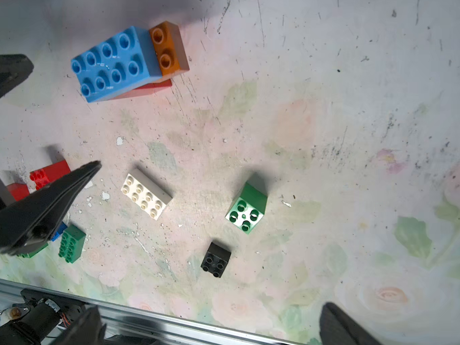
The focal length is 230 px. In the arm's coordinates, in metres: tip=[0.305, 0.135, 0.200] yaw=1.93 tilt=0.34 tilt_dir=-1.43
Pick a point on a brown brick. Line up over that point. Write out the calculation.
Brown brick: at (169, 50)
Spot straight below the gripper: (260, 167)
Offset right in the image ≈ -0.069 m
Offset up in the image ≈ 0.104 m
Image right, in the arm's axes = (cos(yaw), sin(yaw)) = (cos(1.93), sin(1.93)) = (-0.352, 0.936)
Image up, in the arm's axes = (-sin(yaw), cos(yaw)) = (-0.936, -0.352)
Move = offset right * image right + offset up * image up = -0.069 * (-0.352, 0.936) + 0.104 * (-0.936, -0.352) = (-0.073, -0.101) m
New position = tip + move = (0.305, 0.135) + (-0.073, -0.101) = (0.232, 0.034) m
Length of the move = sqrt((-0.073)^2 + (-0.101)^2) = 0.125 m
Lined up before moving (within 0.02 m)? 0.125 >= 0.02, so no
